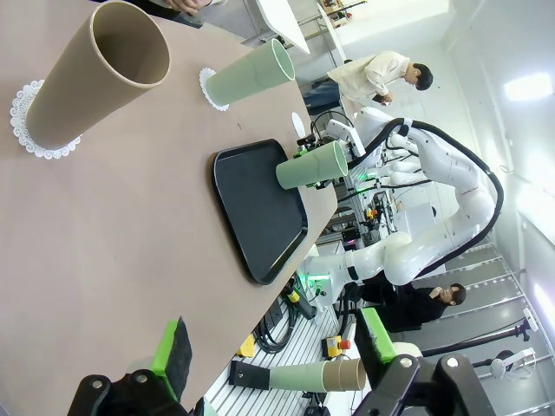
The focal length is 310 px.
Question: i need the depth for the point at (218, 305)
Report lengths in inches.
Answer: Estimated at 18.1 inches.

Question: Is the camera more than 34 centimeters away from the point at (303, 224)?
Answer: Yes

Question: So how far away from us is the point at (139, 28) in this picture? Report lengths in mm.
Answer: The depth is 228 millimeters.

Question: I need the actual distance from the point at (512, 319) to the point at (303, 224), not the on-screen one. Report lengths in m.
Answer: Close to 3.783 meters.

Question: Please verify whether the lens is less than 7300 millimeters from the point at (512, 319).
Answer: Yes

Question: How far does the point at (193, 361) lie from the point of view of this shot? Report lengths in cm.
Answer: Estimated at 38.2 centimeters.

